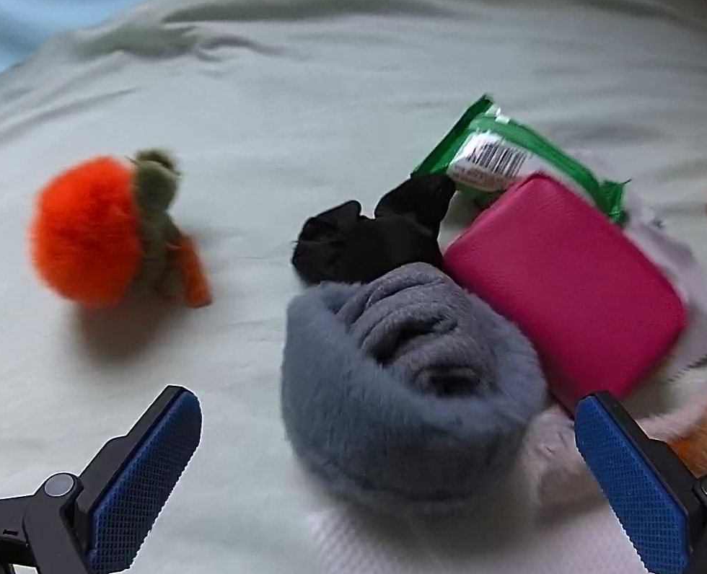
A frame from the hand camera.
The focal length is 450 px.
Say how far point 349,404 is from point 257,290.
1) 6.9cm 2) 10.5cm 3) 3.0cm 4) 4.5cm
2
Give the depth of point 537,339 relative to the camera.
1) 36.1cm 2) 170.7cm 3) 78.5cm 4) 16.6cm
4
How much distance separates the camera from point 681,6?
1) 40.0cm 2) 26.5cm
1
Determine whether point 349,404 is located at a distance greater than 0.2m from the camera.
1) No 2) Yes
1
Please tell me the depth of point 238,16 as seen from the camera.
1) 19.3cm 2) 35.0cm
2
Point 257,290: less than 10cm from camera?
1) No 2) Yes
1
